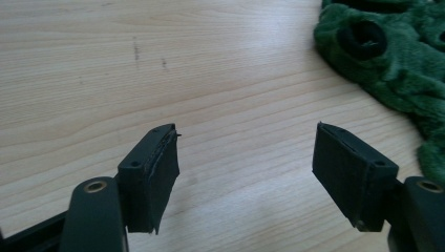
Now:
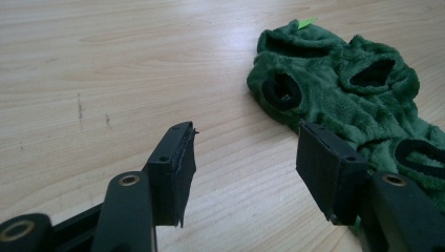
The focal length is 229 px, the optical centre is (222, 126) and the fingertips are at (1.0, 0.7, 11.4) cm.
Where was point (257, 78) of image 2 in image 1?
[326, 29]
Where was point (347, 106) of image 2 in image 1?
[440, 62]
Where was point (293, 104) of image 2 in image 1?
[377, 52]
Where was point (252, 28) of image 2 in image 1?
out of view
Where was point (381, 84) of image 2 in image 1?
out of view
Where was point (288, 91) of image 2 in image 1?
[370, 38]
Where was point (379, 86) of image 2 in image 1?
out of view
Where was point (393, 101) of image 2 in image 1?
out of view
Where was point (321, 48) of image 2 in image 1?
[399, 5]
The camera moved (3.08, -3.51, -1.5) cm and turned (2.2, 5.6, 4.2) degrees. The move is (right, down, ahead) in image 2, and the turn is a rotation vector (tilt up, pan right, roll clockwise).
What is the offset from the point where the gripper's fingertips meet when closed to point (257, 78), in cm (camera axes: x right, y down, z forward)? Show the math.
Match in image 1: (326, 29)
Lens distortion: small
With the camera's turn undone = (326, 29) rotated by (-2.2, -5.6, -4.2) degrees = (292, 36)
Shift in y = 36 - 78 = -42 px
Pixels from centre = 36 - 126 = -90 px
Depth = (focal length * move down - pixels from centre * move ahead) / shift = (229 * (-3.51) - (-90) * (-1.5)) / (-42) = (-803.79 - 135) / (-42) = -938.79 / (-42) = 22.4 cm
Right of the camera = (x - centre x) * depth / focal length = (257 - 222) * 22.4 / 229 = 3.4 cm
Down from the camera = (y - centre y) * depth / focal length = (78 - 126) * 22.4 / 229 = -4.7 cm
Offset = (right, down, depth) - fingertips = (3.4, -4.7, 22.4) - (1.0, 0.7, 11.4) = (2.4, -5.4, 11.0) cm
Would the fingertips close on that exact spot? no
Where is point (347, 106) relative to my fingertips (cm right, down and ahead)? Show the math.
Match in image 1: (440, 62)
Lens distortion: small
With the camera's turn undone = (440, 62) rotated by (-2.2, -5.6, -4.2) degrees = (395, 63)
Shift in x = 395 - 347 = 48 px
Pixels from centre = 395 - 222 = 173 px
Depth = (focal length * move right - pixels from centre * move ahead) / shift = (229 * 3.08 - 173 * (-1.5)) / 48 = (705.32 - (-259.5)) / 48 = 964.82 / 48 = 20.1 cm
Right of the camera = (x - centre x) * depth / focal length = (347 - 222) * 20.1 / 229 = 11.0 cm
Down from the camera = (y - centre y) * depth / focal length = (106 - 126) * 20.1 / 229 = -1.8 cm
Offset = (right, down, depth) - fingertips = (11.0, -1.8, 20.1) - (1.0, 0.7, 11.4) = (10.0, -2.5, 8.7) cm
Would the fingertips close on that exact spot? no
